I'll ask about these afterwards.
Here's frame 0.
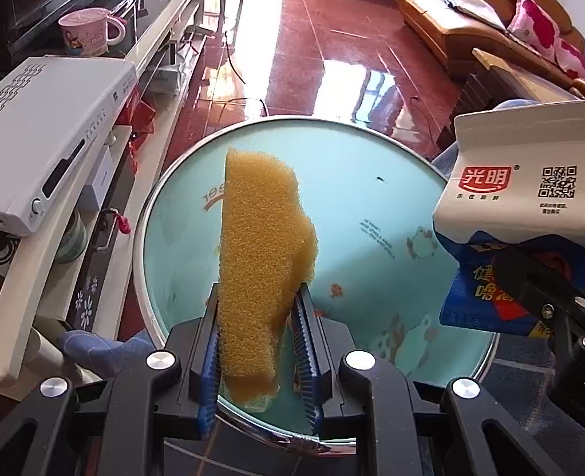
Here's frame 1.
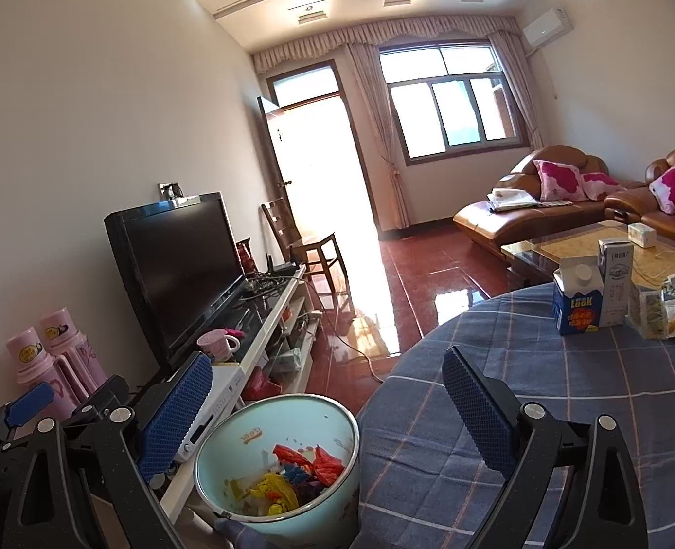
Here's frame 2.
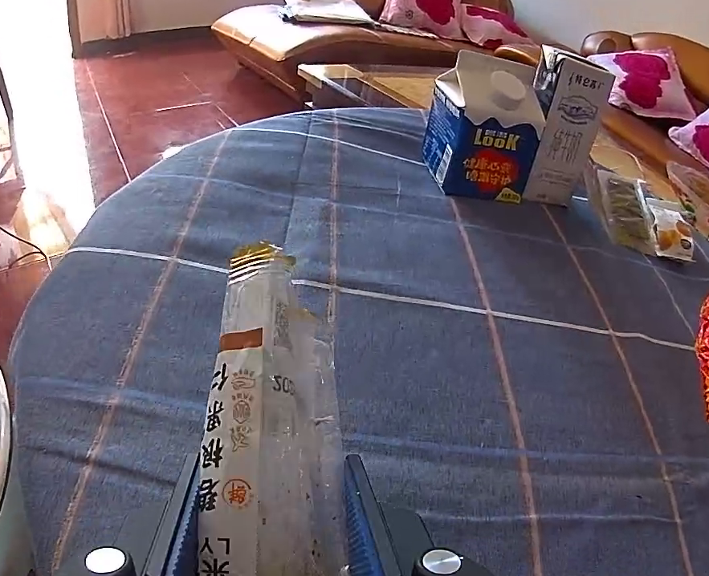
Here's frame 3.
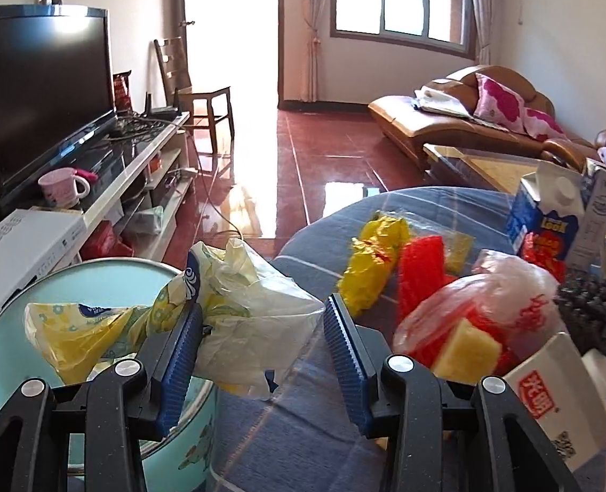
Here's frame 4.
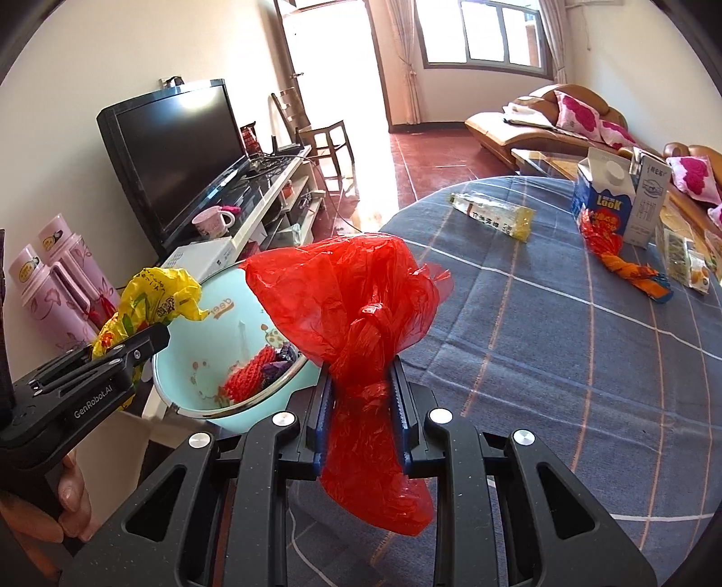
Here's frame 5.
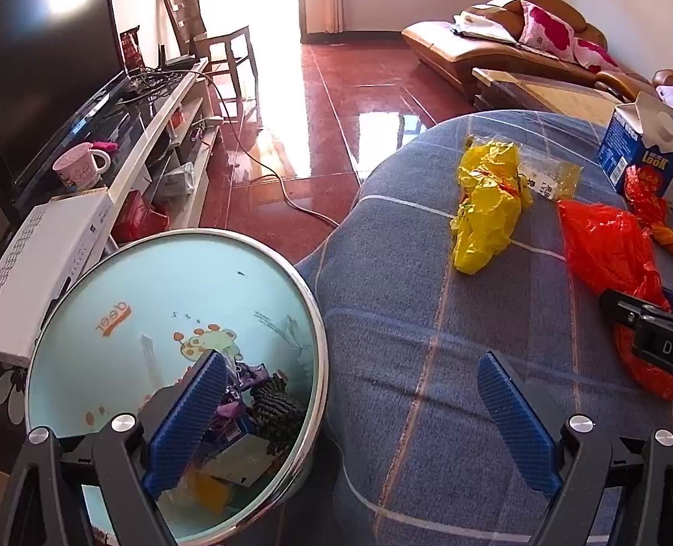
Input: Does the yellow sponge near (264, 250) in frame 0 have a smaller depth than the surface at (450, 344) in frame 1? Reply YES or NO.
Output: YES
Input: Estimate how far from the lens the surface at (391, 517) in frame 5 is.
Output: 11.5cm
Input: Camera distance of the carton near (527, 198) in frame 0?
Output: 11.3cm
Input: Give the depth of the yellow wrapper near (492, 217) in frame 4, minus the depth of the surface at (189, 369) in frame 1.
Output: 19.5cm
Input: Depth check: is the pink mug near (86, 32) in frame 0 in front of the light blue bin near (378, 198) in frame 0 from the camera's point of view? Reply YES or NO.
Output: NO
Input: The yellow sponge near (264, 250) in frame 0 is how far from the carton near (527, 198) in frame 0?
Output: 10.1cm
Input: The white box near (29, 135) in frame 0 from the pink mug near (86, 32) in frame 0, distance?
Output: 30.8cm
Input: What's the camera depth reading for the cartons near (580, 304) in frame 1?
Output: 33.3cm
